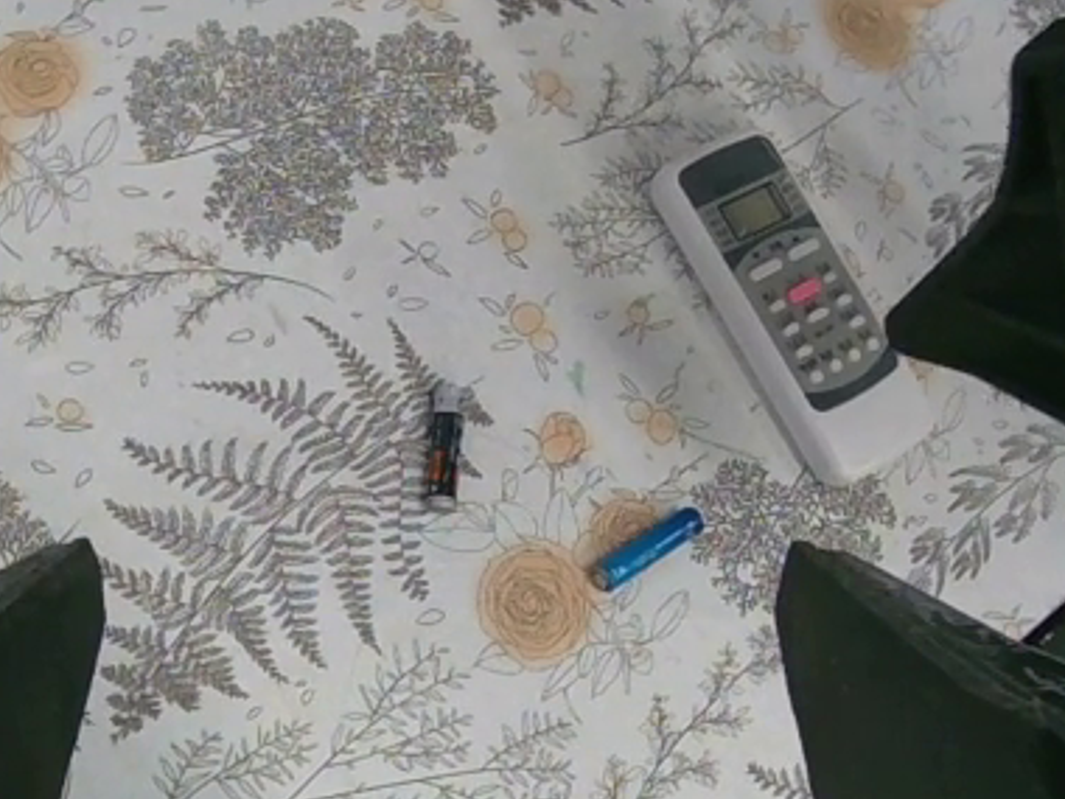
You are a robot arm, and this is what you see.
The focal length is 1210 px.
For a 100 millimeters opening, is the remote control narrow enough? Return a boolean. True
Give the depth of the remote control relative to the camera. Around 438 millimeters
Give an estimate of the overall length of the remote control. Around 130 millimeters
